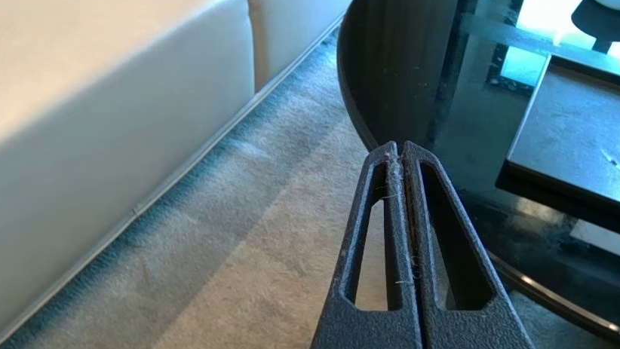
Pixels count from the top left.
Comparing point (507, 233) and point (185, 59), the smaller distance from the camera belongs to point (507, 233).
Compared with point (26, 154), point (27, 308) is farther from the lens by 11.8 centimeters.
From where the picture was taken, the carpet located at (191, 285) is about 94.7 centimeters away.
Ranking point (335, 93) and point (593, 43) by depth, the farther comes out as point (335, 93).
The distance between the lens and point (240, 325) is 88.5 centimeters.
